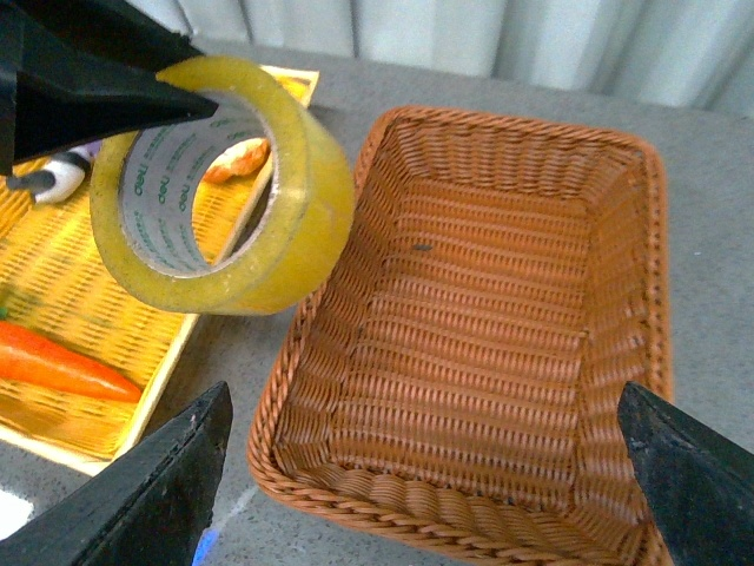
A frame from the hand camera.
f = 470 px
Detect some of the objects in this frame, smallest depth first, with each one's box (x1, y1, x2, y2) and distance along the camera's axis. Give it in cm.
brown wicker basket: [247, 107, 672, 566]; 34.2 cm
orange toy carrot: [0, 321, 141, 403]; 34.4 cm
yellow tray: [0, 66, 318, 475]; 41.5 cm
orange toy shrimp: [203, 138, 270, 184]; 43.2 cm
white and black object: [6, 146, 93, 204]; 45.1 cm

